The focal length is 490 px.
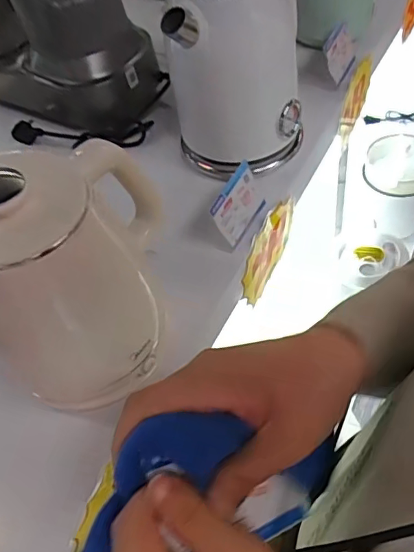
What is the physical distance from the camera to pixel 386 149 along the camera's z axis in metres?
1.11

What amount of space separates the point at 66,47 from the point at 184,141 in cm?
20.7

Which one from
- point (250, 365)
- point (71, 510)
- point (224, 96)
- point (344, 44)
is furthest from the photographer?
point (344, 44)

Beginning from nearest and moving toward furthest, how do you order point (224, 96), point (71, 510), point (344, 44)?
point (71, 510) → point (224, 96) → point (344, 44)

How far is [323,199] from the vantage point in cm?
125.4

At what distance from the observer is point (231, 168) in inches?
28.70

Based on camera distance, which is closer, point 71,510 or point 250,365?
point 250,365

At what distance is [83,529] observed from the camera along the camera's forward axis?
45.1cm

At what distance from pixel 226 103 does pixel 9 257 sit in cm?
40.6

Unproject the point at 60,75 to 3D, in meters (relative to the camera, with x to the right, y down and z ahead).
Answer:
(-0.200, -0.275, 0.829)

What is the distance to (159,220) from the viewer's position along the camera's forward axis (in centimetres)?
57.2

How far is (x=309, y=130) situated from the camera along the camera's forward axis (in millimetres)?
850

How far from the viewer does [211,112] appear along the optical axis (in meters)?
0.72

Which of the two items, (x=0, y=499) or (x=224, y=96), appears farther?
(x=224, y=96)

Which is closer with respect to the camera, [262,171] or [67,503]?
[67,503]

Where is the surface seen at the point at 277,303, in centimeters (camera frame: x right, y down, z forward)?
(22.1, 9.6, 144.4)

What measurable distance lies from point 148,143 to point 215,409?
0.65 m

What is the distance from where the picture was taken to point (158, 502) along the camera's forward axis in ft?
0.71

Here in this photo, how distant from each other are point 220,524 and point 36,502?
33.0 cm

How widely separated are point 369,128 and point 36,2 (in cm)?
98.1

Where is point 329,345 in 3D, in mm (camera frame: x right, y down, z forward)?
(70, 41, 262)

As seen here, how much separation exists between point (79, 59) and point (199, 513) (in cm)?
73.4

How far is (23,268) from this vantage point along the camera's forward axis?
1.358 ft
